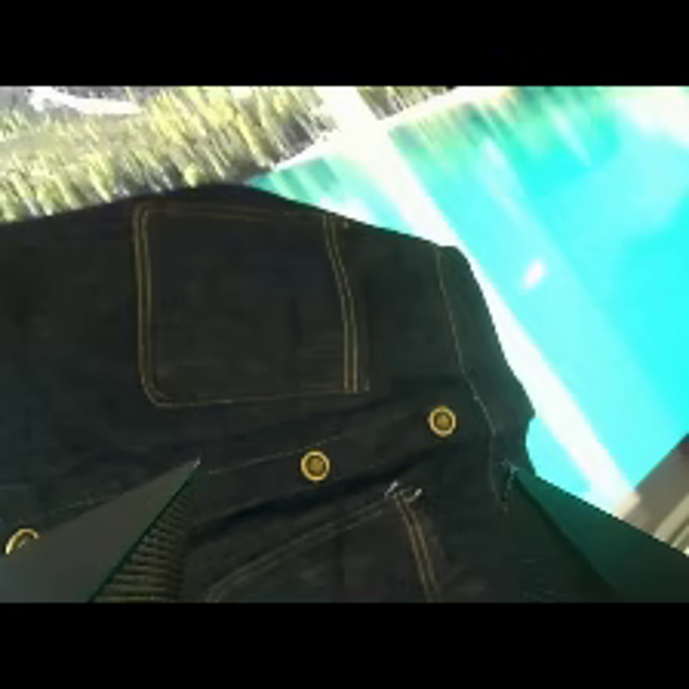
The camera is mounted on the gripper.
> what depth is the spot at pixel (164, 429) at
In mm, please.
412
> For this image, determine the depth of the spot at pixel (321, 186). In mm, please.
538
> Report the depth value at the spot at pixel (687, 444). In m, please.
0.584
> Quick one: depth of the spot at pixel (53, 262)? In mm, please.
418
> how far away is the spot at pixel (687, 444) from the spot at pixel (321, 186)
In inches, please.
13.8
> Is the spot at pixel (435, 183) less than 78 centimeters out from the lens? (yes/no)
yes
